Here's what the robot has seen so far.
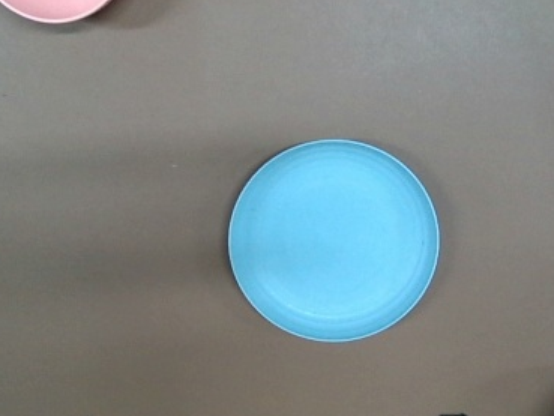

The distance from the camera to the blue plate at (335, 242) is 0.571 m.
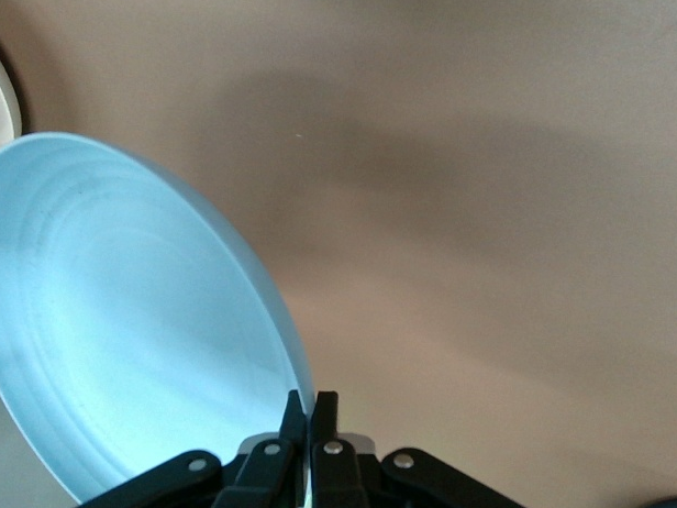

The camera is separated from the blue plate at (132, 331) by 0.211 m.
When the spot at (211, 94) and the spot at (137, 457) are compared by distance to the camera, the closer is the spot at (137, 457).
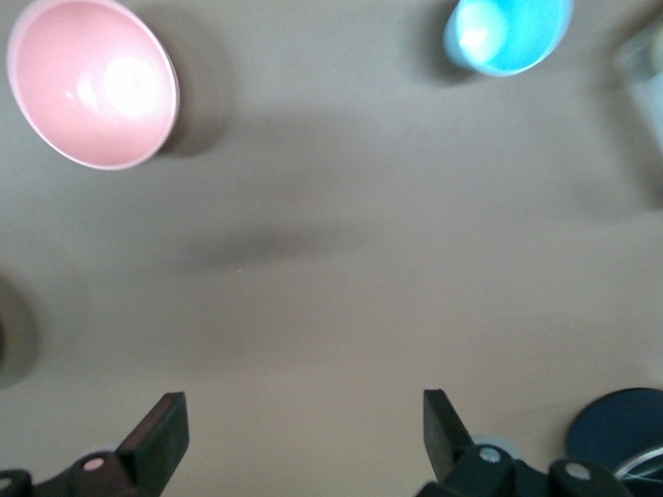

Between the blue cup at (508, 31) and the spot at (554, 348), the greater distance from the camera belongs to the spot at (554, 348).
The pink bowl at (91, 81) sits 0.368 m from the camera.
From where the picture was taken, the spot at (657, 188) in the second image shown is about 0.257 m away.
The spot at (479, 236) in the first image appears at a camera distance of 0.561 m.
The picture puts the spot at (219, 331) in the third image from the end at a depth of 0.605 m.
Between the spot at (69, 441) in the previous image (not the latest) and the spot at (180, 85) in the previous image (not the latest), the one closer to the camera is the spot at (69, 441) in the previous image (not the latest).
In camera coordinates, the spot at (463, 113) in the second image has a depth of 0.278 m.
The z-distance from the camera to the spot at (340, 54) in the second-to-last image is 0.289 m.
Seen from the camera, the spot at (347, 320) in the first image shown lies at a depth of 0.582 m.
